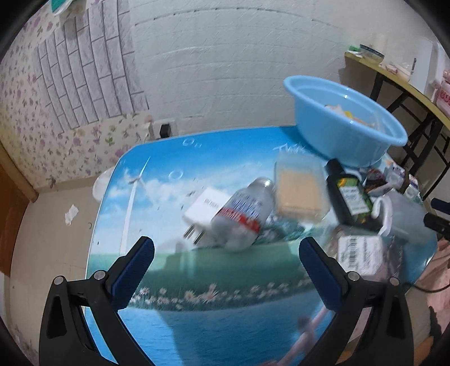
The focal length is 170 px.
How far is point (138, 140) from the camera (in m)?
0.775
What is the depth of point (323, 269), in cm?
7.1
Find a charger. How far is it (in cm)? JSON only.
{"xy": [199, 215], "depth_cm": 16.5}
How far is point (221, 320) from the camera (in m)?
0.121
